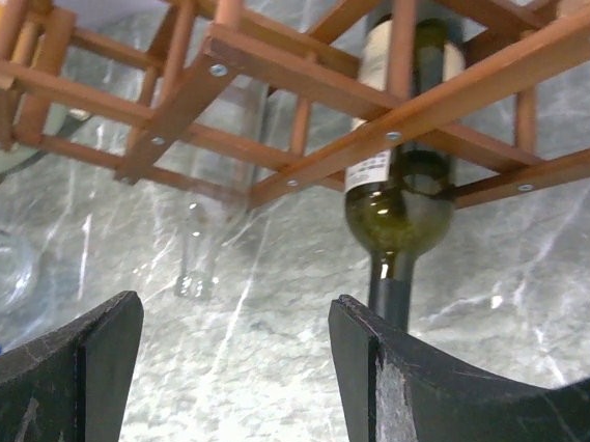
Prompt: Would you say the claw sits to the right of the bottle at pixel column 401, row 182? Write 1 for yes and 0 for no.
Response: 0

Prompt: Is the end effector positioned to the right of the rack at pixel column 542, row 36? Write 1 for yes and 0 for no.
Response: 0

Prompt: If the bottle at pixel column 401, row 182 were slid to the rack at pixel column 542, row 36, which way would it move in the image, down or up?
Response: Up.

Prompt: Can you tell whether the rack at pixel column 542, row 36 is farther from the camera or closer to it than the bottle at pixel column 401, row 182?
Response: Closer.

